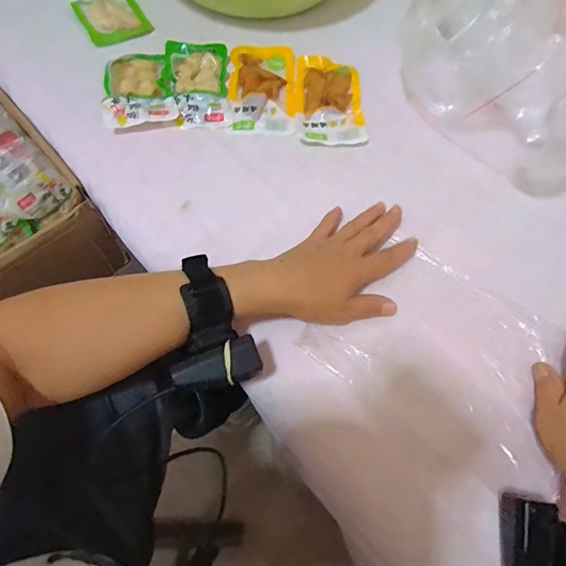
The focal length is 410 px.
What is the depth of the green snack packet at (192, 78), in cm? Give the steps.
Opposite edges: (195, 44), (195, 127)
Physical size ≈ 10.1 cm
Size in pixels = 127 - 44 = 83 px
Distance from the camera = focal length × physical size / size in pixels = 410 × 10.1 / 83 = 49.9 cm
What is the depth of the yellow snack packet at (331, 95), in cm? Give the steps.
Opposite edges: (326, 57), (326, 146)
Physical size ≈ 10.8 cm
Size in pixels = 146 - 57 = 89 px
Distance from the camera = focal length × physical size / size in pixels = 410 × 10.8 / 89 = 49.8 cm
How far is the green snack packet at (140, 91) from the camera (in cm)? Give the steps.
Opposite edges: (102, 103), (176, 103)
Physical size ≈ 8.8 cm
Size in pixels = 176 - 102 = 74 px
Distance from the camera = focal length × physical size / size in pixels = 410 × 8.8 / 74 = 48.8 cm
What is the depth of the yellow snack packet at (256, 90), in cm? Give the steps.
Opposite edges: (262, 46), (262, 133)
Physical size ≈ 10.7 cm
Size in pixels = 133 - 46 = 87 px
Distance from the camera = focal length × physical size / size in pixels = 410 × 10.7 / 87 = 50.4 cm
